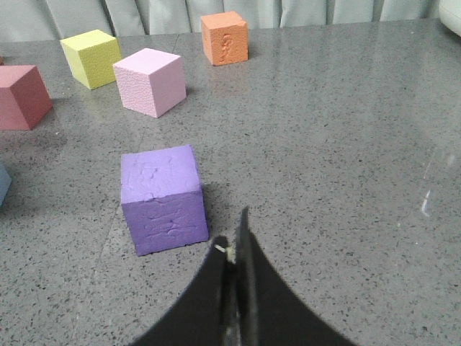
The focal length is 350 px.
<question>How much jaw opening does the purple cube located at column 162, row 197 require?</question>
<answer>57 millimeters</answer>
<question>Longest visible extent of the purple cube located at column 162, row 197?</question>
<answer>81 millimeters</answer>
